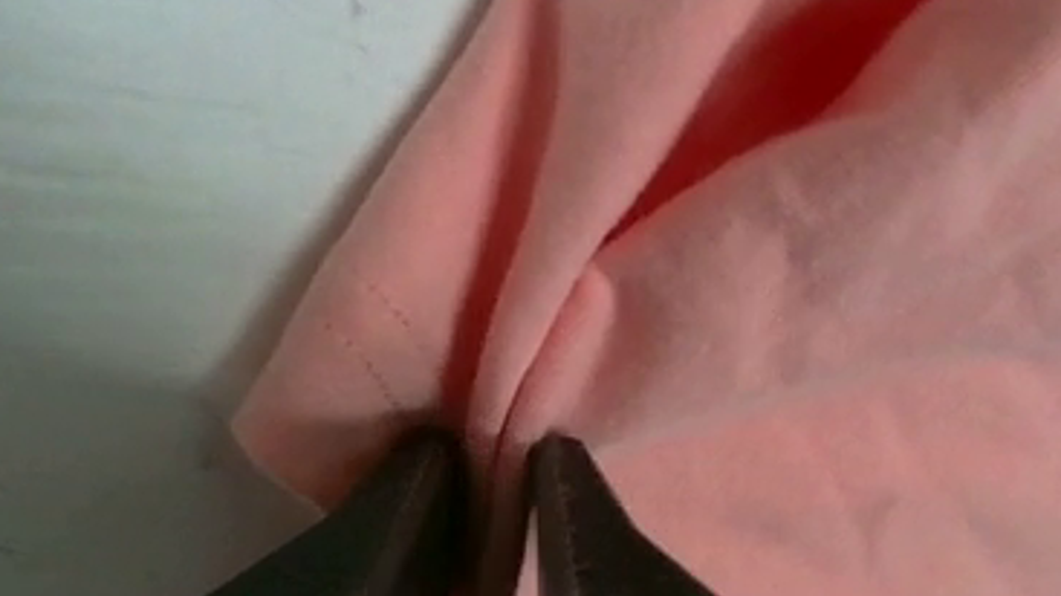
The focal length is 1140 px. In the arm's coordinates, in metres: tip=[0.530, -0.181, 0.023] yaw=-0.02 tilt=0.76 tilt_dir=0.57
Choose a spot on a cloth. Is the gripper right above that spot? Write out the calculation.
Cloth: pixel (926, 232)
Going straight down, the gripper lands at: (489, 459)
Gap right in the image ~ 0.054 m
Gap up in the image ~ 0.026 m
Image right, in the arm's axes = (cos(yaw), sin(yaw)) = (cos(-0.02), sin(-0.02)) = (1.000, -0.020)
Image up, in the arm's axes = (-sin(yaw), cos(yaw)) = (0.020, 1.000)
Move = gap right * image right + gap up * image up = 0.054 * (1.000, -0.020) + 0.026 * (0.020, 1.000) = (0.055, 0.025) m
New position = tip + move = (0.530, -0.181) + (0.055, 0.025) = (0.585, -0.156) m
Distance to move = sqrt(0.055**2 + 0.025**2) = 0.060 m
Lined up (within 0.02 m)? 0.060 >= 0.02, so no
